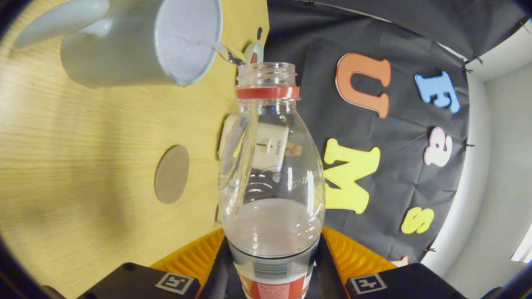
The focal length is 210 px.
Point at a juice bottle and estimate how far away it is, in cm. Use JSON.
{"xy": [272, 192], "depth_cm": 9.2}
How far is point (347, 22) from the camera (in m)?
0.814
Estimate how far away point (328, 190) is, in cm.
84.3
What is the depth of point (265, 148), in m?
0.092
